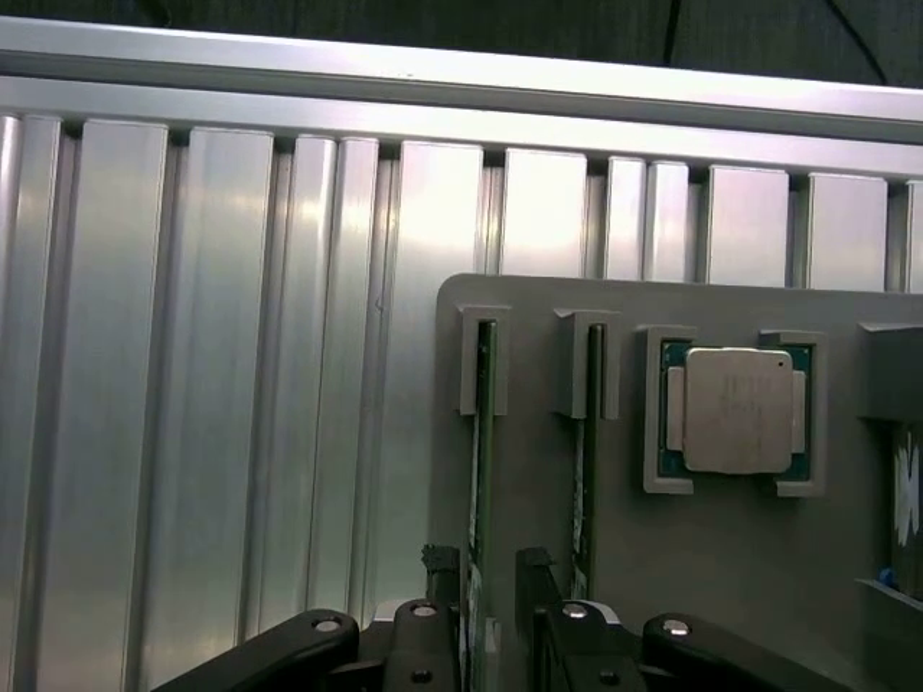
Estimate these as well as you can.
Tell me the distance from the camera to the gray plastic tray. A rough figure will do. The camera is 21 centimeters from the gray plastic tray.
